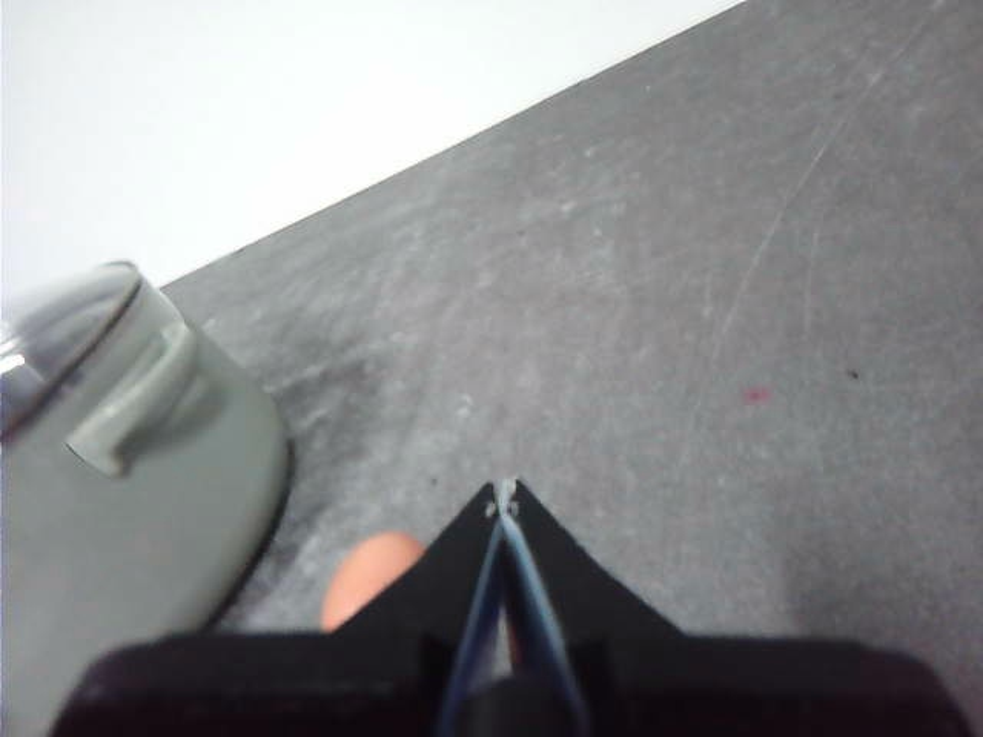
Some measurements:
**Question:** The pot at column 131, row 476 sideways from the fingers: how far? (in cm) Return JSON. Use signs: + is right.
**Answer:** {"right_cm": -15.8}

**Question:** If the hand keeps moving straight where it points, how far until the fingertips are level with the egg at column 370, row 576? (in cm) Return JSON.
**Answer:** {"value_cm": 5.3}

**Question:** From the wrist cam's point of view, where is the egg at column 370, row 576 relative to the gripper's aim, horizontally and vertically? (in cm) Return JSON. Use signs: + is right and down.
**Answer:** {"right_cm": -3.9, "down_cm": 5.9}

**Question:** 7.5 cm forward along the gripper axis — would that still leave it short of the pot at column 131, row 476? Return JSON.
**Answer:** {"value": true}

